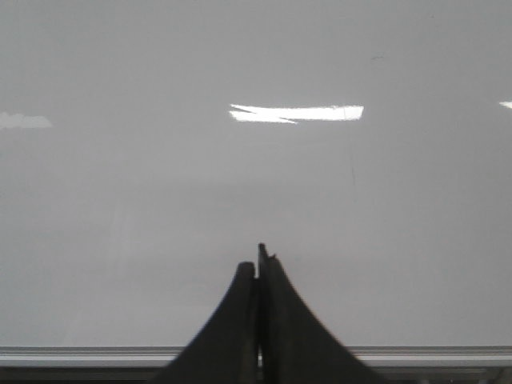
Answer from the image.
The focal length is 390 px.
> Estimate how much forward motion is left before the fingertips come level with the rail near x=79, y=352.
I'd say 18.2 centimetres.
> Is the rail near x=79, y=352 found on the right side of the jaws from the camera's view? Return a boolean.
False
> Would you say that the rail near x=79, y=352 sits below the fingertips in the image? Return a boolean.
True.
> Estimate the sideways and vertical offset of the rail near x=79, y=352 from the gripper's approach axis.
Shift 16.1 centimetres to the left and 19.7 centimetres down.
